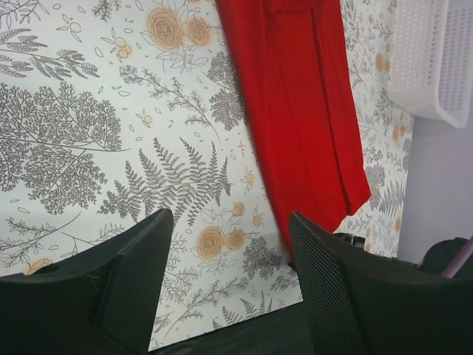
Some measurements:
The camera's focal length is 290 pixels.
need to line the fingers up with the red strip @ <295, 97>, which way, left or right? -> right
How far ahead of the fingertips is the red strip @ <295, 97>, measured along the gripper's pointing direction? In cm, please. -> 28.3
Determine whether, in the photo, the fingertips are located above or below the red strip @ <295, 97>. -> below
